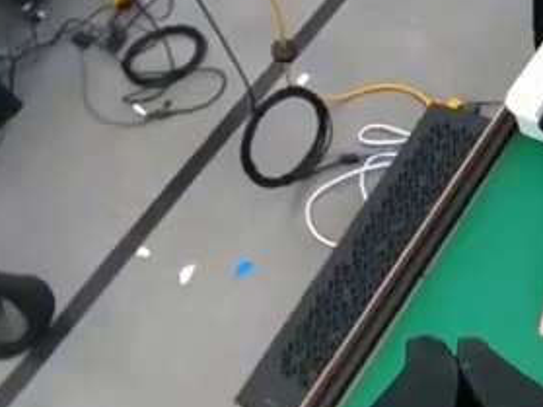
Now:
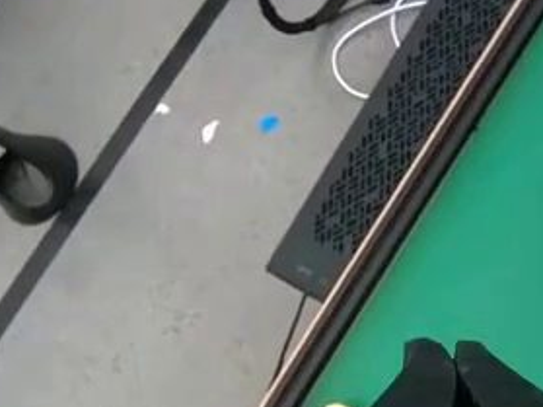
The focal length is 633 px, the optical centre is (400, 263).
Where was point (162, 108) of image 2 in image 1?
[143, 251]
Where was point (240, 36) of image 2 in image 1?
[221, 188]
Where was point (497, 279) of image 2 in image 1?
hidden
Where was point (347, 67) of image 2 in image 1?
[319, 218]
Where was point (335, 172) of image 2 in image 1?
[303, 312]
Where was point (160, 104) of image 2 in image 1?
[141, 247]
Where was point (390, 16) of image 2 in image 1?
[359, 174]
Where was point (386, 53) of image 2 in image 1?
[354, 207]
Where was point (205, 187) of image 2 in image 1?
[178, 326]
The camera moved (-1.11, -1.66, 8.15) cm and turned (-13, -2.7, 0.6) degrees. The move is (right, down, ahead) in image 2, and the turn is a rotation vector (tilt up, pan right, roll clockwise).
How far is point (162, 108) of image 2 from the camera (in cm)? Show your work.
In image 1: (143, 251)
Lens distortion: small
Without the rotation = (143, 251) rotated by (13, 2.7, -0.6) degrees = (169, 108)
Disparity in x = 169 - 162 = 7 px, too small to triangulate
Depth by eye ~ 169.0 cm
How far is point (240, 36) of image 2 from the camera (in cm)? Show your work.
In image 1: (221, 188)
Lens distortion: small
Without the rotation = (221, 188) rotated by (13, 2.7, -0.6) degrees = (243, 39)
Disparity in x = 243 - 240 = 3 px, too small to triangulate
Depth by eye ~ 168.8 cm
